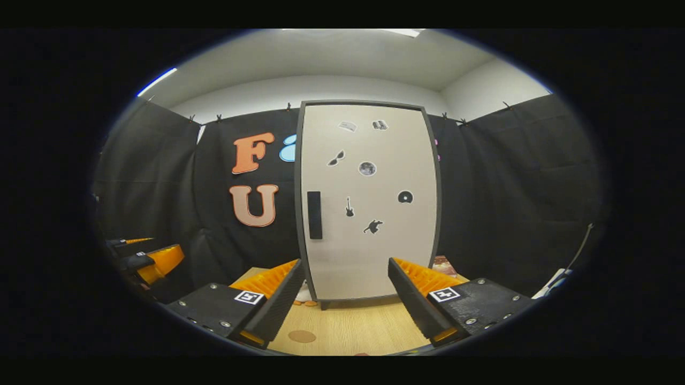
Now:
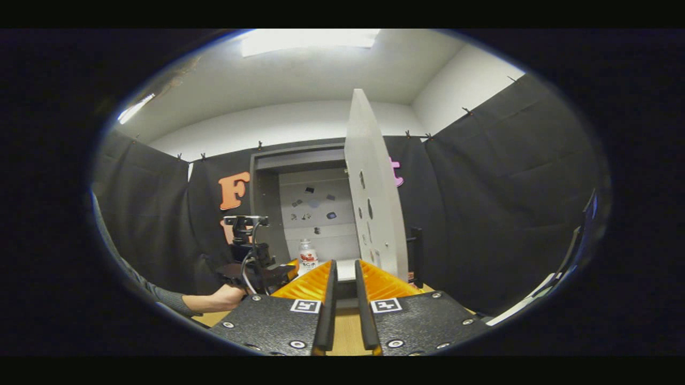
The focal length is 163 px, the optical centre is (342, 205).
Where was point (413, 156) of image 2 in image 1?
[448, 138]
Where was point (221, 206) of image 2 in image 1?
[234, 170]
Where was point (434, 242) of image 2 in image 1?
[462, 227]
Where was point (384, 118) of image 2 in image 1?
[416, 100]
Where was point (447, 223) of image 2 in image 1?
[475, 210]
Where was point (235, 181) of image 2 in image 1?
[254, 141]
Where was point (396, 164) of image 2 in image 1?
[435, 143]
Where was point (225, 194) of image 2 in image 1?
[239, 156]
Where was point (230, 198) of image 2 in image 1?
[246, 161]
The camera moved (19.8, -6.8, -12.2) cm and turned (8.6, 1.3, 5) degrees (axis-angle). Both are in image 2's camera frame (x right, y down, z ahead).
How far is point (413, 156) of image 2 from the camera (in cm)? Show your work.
Match in image 1: (448, 138)
Lens distortion: too large to triangulate
Depth ≈ 116.3 cm
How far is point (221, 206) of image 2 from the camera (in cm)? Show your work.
Match in image 1: (234, 170)
Lens distortion: too large to triangulate
Depth ≈ 94.0 cm
